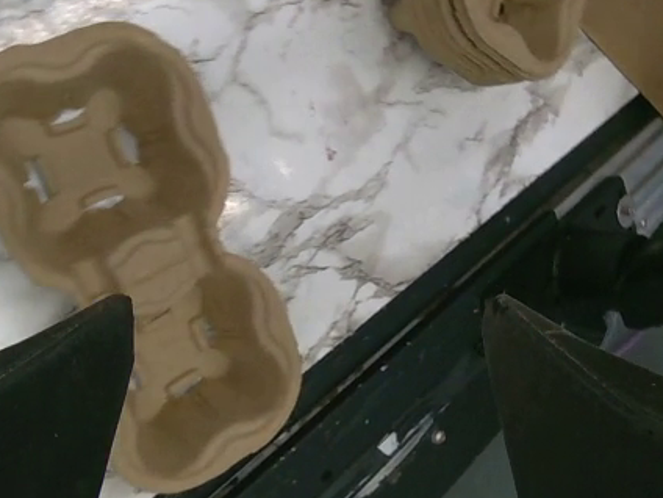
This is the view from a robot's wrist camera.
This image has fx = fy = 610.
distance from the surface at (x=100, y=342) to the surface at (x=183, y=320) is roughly 20.5 centimetres
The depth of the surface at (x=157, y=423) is 31.9 centimetres.
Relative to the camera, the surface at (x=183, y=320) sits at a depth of 33.0 centimetres.
